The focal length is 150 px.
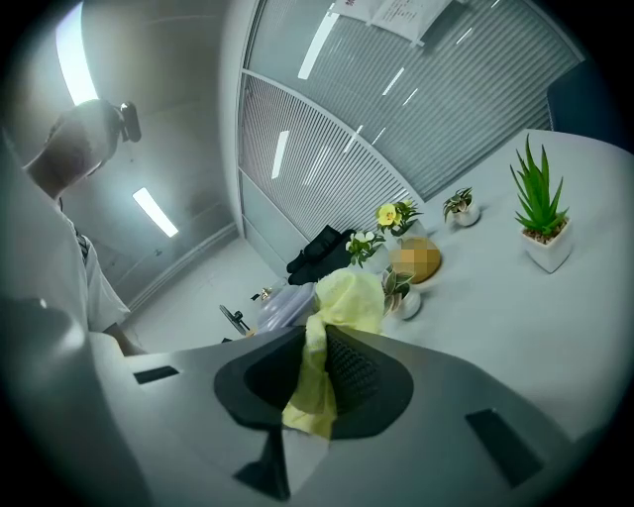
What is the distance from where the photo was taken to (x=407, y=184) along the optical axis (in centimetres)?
64.1

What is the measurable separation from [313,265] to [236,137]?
1622 mm

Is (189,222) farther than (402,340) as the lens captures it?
Yes

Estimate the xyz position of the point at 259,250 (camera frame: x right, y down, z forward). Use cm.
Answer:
(-134.8, -5.8, 346.8)

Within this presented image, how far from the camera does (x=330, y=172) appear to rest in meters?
0.925

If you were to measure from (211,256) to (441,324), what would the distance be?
421.0cm

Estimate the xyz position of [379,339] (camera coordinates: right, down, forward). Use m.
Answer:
(0.040, 0.053, 0.080)

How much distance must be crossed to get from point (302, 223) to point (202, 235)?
2935mm

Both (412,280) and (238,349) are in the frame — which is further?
(412,280)

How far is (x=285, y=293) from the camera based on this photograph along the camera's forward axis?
0.422 ft

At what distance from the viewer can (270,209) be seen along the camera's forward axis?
1.813m

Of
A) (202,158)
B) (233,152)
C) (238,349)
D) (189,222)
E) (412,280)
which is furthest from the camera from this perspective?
(189,222)

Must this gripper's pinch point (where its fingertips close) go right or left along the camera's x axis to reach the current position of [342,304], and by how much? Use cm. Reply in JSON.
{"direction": "right", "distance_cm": 2.8}

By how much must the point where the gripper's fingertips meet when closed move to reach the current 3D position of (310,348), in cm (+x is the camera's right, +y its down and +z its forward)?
(0.4, 1.6, -1.0)

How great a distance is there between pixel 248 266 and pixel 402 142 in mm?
3769

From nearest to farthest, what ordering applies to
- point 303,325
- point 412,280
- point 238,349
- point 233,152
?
1. point 238,349
2. point 303,325
3. point 412,280
4. point 233,152

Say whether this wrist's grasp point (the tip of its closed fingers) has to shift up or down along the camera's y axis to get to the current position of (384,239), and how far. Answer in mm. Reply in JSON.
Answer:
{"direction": "up", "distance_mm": 93}

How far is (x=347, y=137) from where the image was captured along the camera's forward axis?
69.5 cm

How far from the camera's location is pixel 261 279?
3539 mm

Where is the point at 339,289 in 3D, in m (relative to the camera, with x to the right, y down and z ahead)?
(0.019, 0.029, 0.114)

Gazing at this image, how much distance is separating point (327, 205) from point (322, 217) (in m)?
0.145

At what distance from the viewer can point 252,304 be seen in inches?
128.49

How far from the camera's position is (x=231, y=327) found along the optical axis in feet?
9.556

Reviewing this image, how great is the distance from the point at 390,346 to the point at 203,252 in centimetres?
421.2

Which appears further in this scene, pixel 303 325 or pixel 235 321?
pixel 235 321

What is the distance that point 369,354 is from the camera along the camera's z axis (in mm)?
64

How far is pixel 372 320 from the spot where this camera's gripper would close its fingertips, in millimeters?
55
